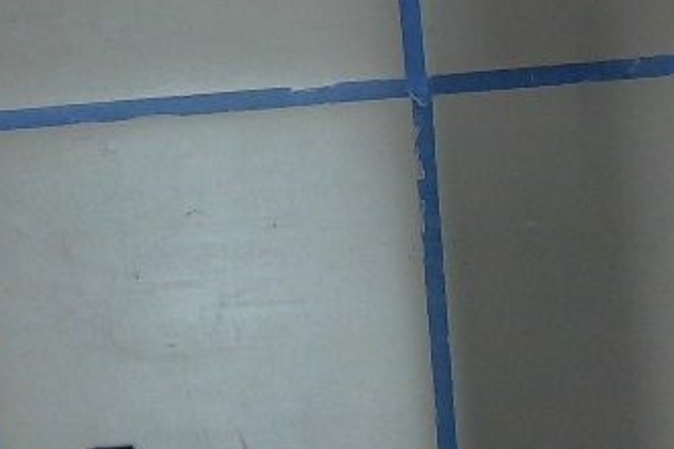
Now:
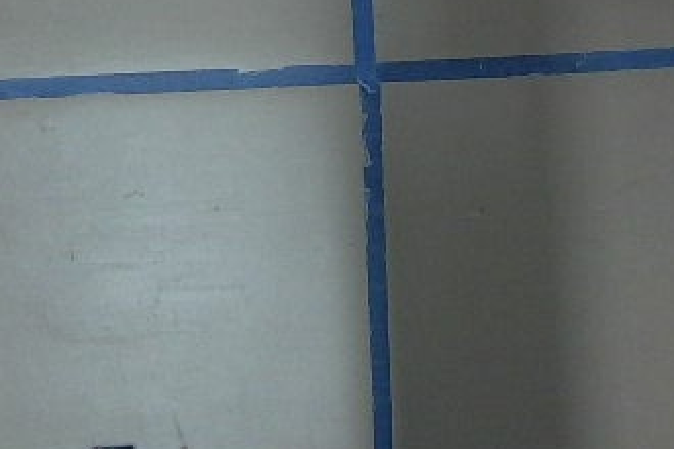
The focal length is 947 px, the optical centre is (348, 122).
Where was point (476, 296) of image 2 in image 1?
[536, 306]
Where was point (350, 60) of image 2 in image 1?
[400, 74]
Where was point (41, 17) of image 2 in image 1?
[100, 43]
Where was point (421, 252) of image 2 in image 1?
[479, 262]
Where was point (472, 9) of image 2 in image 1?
[521, 18]
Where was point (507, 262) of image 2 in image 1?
[566, 271]
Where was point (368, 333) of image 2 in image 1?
[429, 346]
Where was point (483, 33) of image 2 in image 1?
[533, 42]
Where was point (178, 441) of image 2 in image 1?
out of view
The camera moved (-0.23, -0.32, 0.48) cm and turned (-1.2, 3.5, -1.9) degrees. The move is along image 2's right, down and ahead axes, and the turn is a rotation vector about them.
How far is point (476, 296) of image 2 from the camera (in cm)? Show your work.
In image 1: (536, 306)
Lens distortion: small
Corrected for the turn = (536, 306) rotated by (1.2, -3.5, 1.9) degrees = (470, 289)
Disparity in y = 289 - 296 = -7 px, too small to triangulate
Depth by eye ≈ 48.2 cm
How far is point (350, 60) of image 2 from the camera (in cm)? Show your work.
In image 1: (400, 74)
Lens distortion: small
Corrected for the turn = (400, 74) rotated by (1.2, -3.5, 1.9) degrees = (344, 55)
Disparity in x = 344 - 350 = -6 px, too small to triangulate
Depth by eye ≈ 46.2 cm
